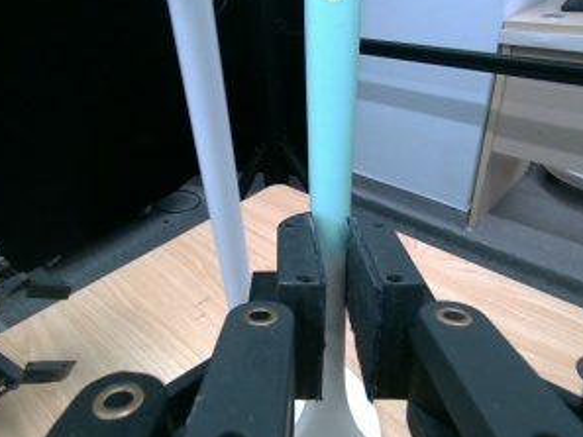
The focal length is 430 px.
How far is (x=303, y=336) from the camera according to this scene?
0.078 meters

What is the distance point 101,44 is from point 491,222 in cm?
150.8

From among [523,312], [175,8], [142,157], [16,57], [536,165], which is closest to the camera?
[175,8]

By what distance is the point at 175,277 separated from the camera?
1.924ft

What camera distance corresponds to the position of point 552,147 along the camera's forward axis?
1300 millimetres

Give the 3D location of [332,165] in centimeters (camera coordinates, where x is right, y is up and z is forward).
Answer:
(0.9, 1.1, 9.2)

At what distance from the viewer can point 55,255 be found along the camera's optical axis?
151.0cm

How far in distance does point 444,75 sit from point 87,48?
1.142 m

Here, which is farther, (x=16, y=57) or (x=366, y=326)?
(x=16, y=57)

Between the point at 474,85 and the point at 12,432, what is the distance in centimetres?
141.4

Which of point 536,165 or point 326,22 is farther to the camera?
point 536,165

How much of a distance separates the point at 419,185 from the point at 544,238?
480 millimetres

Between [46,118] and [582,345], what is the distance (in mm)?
1439

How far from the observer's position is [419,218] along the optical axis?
5.478 ft

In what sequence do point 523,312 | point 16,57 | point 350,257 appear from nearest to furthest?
point 350,257 → point 523,312 → point 16,57

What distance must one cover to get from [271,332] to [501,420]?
3.2 centimetres

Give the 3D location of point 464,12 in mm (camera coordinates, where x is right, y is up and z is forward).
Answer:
(521, 622, 1281)

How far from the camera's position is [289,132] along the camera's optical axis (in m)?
1.720

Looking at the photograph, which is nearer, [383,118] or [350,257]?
[350,257]

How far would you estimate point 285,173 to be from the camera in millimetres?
1765

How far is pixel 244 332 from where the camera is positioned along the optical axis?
0.065m

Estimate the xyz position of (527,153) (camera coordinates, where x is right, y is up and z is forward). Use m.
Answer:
(0.756, 0.208, 1.360)

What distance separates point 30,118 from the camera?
1274mm
